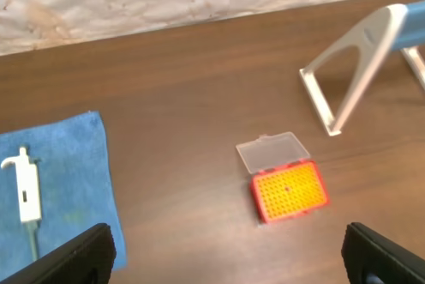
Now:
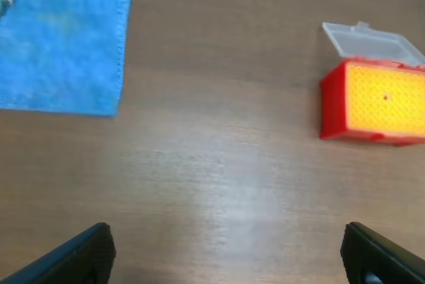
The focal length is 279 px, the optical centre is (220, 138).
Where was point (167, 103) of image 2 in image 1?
[156, 242]
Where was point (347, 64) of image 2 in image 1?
[254, 180]
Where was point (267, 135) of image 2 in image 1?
[226, 236]
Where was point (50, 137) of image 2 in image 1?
out of view
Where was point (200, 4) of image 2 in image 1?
[155, 166]
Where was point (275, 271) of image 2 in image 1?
out of view
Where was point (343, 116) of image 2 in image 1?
[263, 213]
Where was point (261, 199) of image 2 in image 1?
[236, 281]
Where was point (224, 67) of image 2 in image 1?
[183, 202]
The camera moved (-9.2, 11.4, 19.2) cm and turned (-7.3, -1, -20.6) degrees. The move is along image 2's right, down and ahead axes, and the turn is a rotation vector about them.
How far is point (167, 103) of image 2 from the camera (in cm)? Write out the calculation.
In image 1: (156, 242)
Lens distortion: small
Without the rotation = (156, 242) rotated by (7.3, 1, 20.6) degrees = (138, 177)
Shift in y = 177 - 103 = 74 px
Pixels from centre = 177 - 138 = 39 px
Depth = (focal length * move down - pixels from centre * move ahead) / shift = (279 * 11.4 - 39 * 19.2) / 74 = (3180.6 - 748.8) / 74 = 2431.8 / 74 = 32.9 cm
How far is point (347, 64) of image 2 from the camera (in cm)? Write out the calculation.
In image 1: (254, 180)
Lens distortion: small
Without the rotation = (254, 180) rotated by (7.3, 1, 20.6) degrees = (248, 155)
Shift in x = 248 - 347 = -99 px
Pixels from centre = 248 - 220 = 28 px
Depth = (focal length * move right - pixels from centre * move ahead) / shift = (279 * (-9.2) - 28 * 19.2) / (-99) = (-2566.8 - 537.6) / (-99) = -3104.4 / (-99) = 31.4 cm
